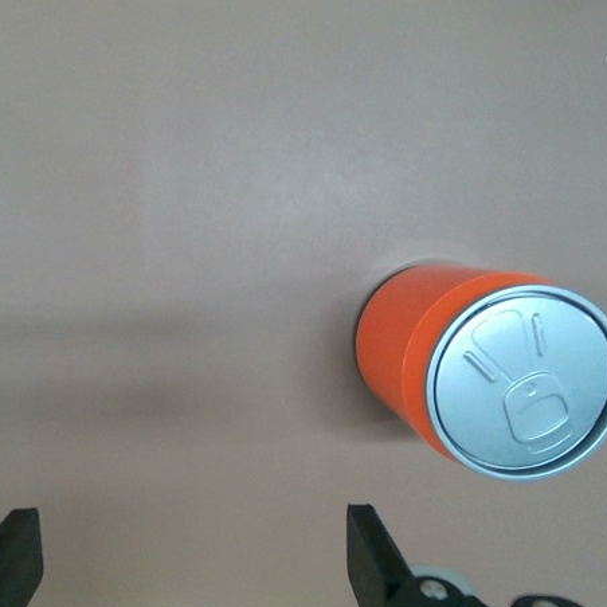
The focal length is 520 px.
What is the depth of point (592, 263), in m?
0.606
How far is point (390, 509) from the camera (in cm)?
65.8
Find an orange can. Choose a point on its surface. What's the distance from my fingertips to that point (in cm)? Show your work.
Where the fingertips would meet: pixel (194, 513), depth ≈ 16.4 cm
Orange can: pixel (498, 363), depth ≈ 42.1 cm
Ahead = object depth − fingertip depth = 42.1 − 16.4 = 25.7 cm
Right of the fingertips ≈ 23.1 cm
Down from the fingertips ≈ -2.8 cm
Distance = √(ahead² + right² + down²) = √(25.7² + 23.1² + (-2.8)²) = 34.7 cm
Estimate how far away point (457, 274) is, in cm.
49.2
